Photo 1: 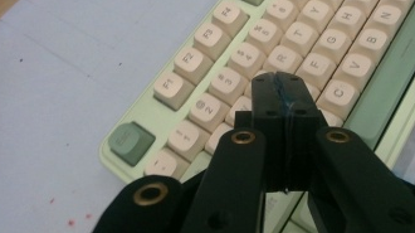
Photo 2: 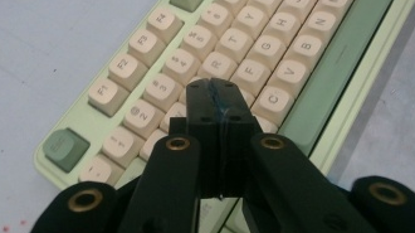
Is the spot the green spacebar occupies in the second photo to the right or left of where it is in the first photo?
left
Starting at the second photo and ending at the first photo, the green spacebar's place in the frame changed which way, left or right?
right
